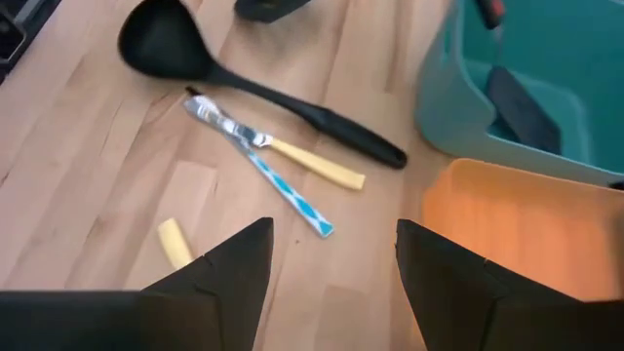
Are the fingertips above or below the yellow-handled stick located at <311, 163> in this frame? Below.
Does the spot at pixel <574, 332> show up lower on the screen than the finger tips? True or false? True.
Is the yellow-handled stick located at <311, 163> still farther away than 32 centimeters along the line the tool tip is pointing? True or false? False.
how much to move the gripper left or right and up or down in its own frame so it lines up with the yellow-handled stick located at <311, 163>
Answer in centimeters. left by 0.9 and down by 5.0
